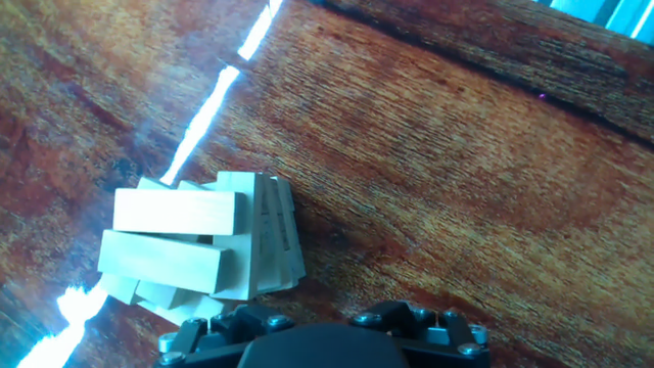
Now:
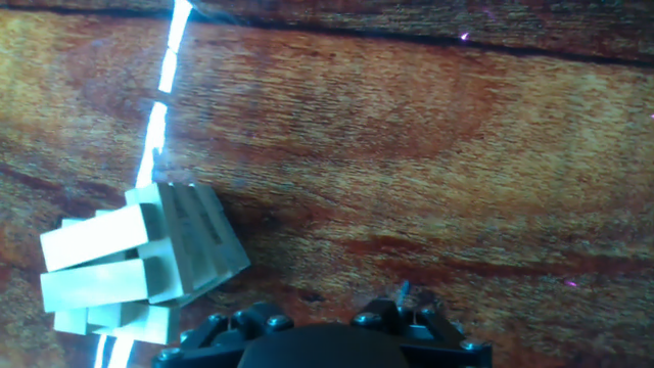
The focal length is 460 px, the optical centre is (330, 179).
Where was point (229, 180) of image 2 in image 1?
[309, 182]
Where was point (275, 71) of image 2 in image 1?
[393, 86]
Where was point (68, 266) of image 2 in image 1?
[137, 231]
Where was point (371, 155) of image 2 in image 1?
[469, 208]
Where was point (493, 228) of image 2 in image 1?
[576, 328]
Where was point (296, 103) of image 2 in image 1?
[405, 127]
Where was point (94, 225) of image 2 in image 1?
[178, 198]
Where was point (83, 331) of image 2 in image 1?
[128, 301]
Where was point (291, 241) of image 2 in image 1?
[355, 267]
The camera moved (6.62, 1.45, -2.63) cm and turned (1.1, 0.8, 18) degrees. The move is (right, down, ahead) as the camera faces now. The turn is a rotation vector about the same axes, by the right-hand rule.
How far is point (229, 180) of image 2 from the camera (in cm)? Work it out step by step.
In image 1: (309, 182)
Lens distortion: small
Without the rotation = (309, 182) rotated by (-1.1, -0.8, -18) degrees = (306, 198)
Disparity in x = 306 − 229 = 77 px
Pixels from centre = 306 − 330 = -24 px
Depth = (focal length × move right − pixels from centre × move ahead) / disparity = (460 × 6.62 − (-24) × (-2.63)) / 77 = (3045.2 − 63.12) / 77 = 2982.08 / 77 = 38.7 cm
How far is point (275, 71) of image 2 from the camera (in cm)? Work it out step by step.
In image 1: (393, 86)
Lens distortion: small
Without the rotation = (393, 86) rotated by (-1.1, -0.8, -18) degrees = (356, 81)
Disparity in x = 356 − 275 = 81 px
Pixels from centre = 356 − 330 = 26 px
Depth = (focal length × move right − pixels from centre × move ahead) / disparity = (460 × 6.62 − 26 × (-2.63)) / 81 = (3045.2 − (-68.38)) / 81 = 3113.58 / 81 = 38.4 cm
